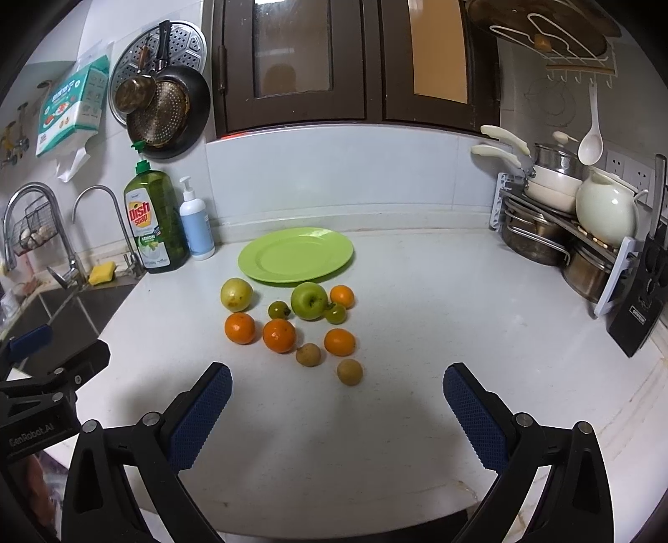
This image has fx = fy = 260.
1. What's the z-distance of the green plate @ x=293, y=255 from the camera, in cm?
It's roughly 49.7 centimeters from the lens.
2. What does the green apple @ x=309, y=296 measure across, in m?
Just about 0.046 meters.
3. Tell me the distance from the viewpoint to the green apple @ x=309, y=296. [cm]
It's roughly 32.6 centimeters from the lens.
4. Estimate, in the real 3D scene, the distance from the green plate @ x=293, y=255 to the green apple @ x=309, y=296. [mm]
Just about 193 millimeters.
